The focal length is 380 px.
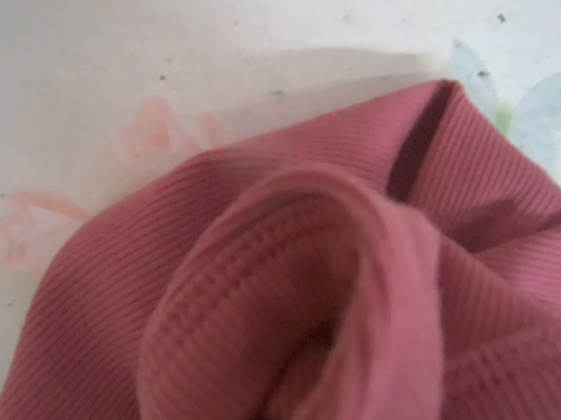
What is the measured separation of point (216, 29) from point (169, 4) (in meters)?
0.01

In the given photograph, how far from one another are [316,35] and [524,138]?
68 mm

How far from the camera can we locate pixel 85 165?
0.10 metres

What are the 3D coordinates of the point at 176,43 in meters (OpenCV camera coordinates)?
(-0.027, -0.040, 0.101)

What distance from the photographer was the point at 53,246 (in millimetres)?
97

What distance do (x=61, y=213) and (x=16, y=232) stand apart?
0.01 m

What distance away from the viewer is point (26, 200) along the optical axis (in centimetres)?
9.6

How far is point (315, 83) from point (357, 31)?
0.058ft

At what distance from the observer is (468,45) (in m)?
0.11

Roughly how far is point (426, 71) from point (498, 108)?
0.081ft

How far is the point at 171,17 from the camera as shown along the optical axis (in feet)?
0.33

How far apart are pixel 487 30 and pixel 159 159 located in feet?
0.32

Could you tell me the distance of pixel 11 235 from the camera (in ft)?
0.31

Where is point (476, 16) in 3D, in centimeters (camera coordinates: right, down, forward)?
(5.6, -5.1, 11.3)

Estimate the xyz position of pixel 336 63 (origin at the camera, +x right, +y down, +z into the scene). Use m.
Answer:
(0.015, -0.037, 0.107)

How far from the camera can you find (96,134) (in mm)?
98

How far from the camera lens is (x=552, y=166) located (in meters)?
0.12

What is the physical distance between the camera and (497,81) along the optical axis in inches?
4.52
